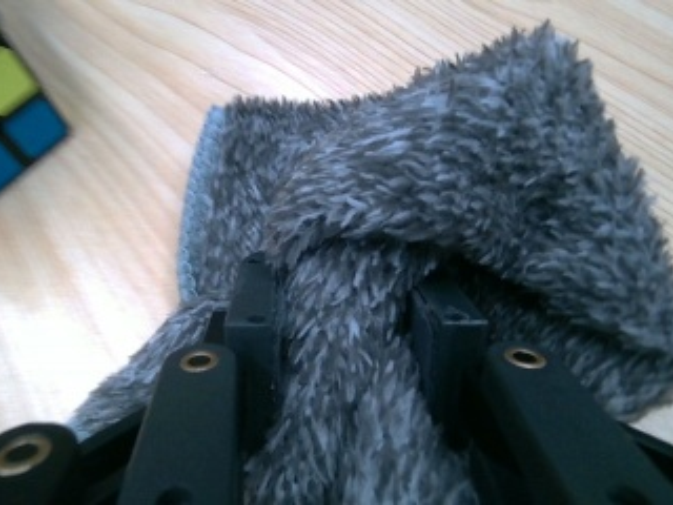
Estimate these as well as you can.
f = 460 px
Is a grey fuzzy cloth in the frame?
Yes
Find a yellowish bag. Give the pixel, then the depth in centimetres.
Yellowish bag not visible
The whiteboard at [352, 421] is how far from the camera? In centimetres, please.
Not in the image
